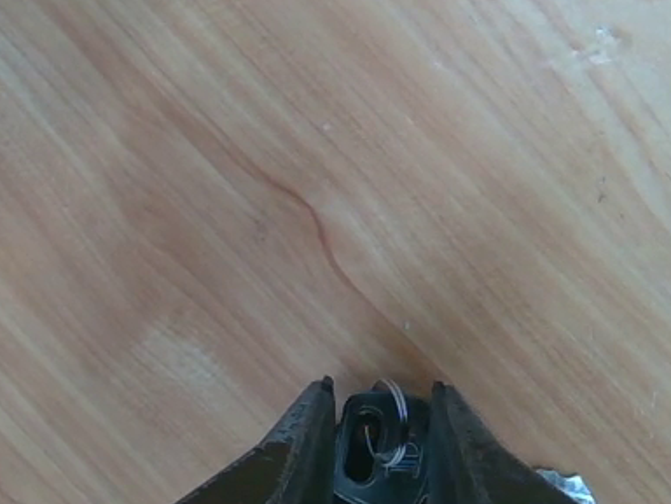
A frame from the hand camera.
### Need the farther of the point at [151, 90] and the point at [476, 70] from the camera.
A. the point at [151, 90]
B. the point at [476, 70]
A. the point at [151, 90]

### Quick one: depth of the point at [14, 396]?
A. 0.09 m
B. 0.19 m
B. 0.19 m

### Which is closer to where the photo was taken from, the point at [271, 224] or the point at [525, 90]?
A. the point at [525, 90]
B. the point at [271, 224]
A. the point at [525, 90]

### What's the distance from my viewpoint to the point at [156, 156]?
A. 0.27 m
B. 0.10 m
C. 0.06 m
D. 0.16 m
D. 0.16 m

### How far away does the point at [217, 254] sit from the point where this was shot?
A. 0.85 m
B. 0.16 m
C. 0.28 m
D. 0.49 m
B. 0.16 m

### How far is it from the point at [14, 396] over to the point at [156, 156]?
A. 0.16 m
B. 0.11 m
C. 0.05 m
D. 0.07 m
D. 0.07 m

